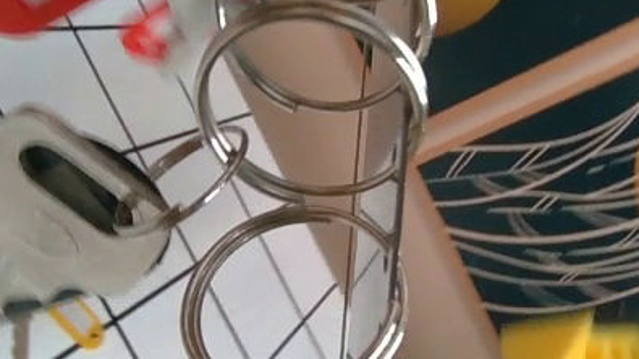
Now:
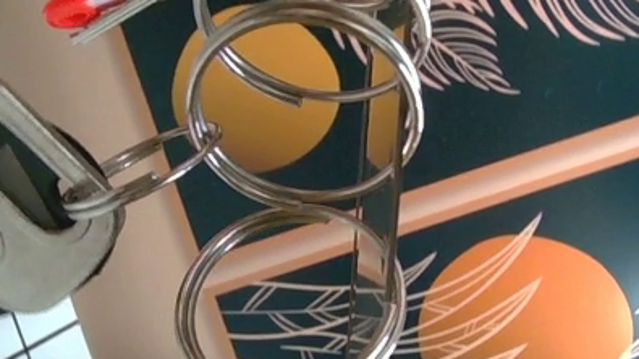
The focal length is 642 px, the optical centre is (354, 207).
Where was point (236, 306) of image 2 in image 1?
[439, 173]
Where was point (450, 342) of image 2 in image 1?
out of view
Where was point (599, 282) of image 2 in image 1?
out of view
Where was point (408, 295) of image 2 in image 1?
[617, 145]
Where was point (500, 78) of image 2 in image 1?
out of view
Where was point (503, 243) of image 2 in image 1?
out of view
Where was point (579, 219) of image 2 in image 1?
out of view
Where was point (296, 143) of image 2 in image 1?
out of view
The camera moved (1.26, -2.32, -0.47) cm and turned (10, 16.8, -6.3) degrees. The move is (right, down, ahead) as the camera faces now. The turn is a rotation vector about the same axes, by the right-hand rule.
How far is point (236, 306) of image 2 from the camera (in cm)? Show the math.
Same point in image 1: (439, 173)
Lens distortion: small
With the camera's turn undone = (439, 173) rotated by (-10, -16.8, 6.3) degrees = (246, 285)
Disparity in y = 285 − 306 = -21 px
Pixels from centre = 285 − 207 = 78 px
Depth = (focal length × move down − pixels from centre × move ahead) / disparity = (642 × (-2.32) − 78 × (-0.47)) / (-21) = (-1489.44 − (-36.66)) / (-21) = -1452.78 / (-21) = 69.2 cm
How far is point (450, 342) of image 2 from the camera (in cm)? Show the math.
Same point in image 1: out of view, so can't triangulate
Estimated depth ≈ 69.1 cm
